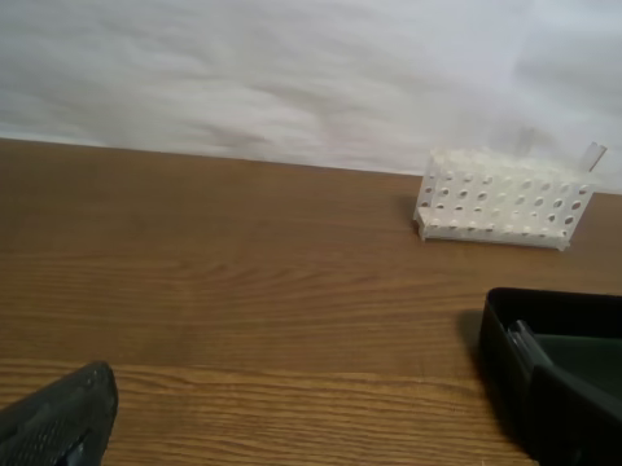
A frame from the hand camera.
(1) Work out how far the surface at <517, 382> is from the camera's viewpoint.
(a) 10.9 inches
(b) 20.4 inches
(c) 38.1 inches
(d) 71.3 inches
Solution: a
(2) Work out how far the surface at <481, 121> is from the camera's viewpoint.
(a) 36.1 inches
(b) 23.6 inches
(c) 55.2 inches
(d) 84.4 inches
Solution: b
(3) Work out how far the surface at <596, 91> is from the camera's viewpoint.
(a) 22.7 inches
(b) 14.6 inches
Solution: a
